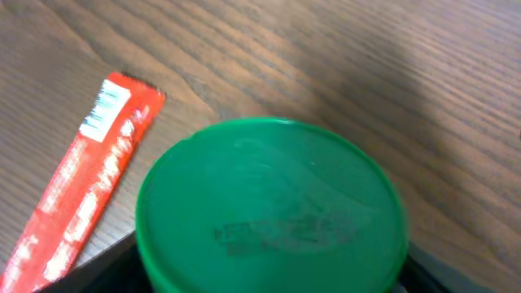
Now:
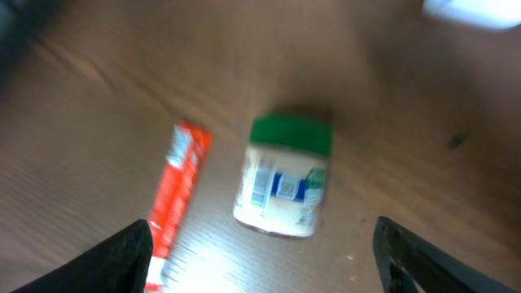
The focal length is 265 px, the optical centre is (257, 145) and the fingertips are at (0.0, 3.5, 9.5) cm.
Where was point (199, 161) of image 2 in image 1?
[137, 133]
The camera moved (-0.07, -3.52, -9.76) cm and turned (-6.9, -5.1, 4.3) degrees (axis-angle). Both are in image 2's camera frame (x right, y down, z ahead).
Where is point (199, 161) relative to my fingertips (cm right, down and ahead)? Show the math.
Match in image 1: (137, 133)
Lens distortion: small
Corrected for the turn = (137, 133) rotated by (6.9, 5.1, -4.3) degrees = (162, 110)
Shift in y = 110 − 161 = -51 px
Pixels from centre = 110 − 145 = -35 px
Depth = (focal length × move down − pixels from centre × move ahead) / shift = (265 × (-3.52) − (-35) × (-9.76)) / (-51) = (-932.8 − 341.6) / (-51) = -1274.4 / (-51) = 25.0 cm
Right of the camera = (x − centre x) × depth / focal length = (199 − 257) × 25.0 / 265 = -5.5 cm
Down from the camera = (y − centre y) × depth / focal length = (161 − 145) × 25.0 / 265 = 1.5 cm
Offset = (right, down, depth) − fingertips = (-5.5, 1.5, 25.0) − (0.0, 3.5, 9.5) = (-5.5, -2.0, 15.5) cm
Is that point where the fingertips would close? no
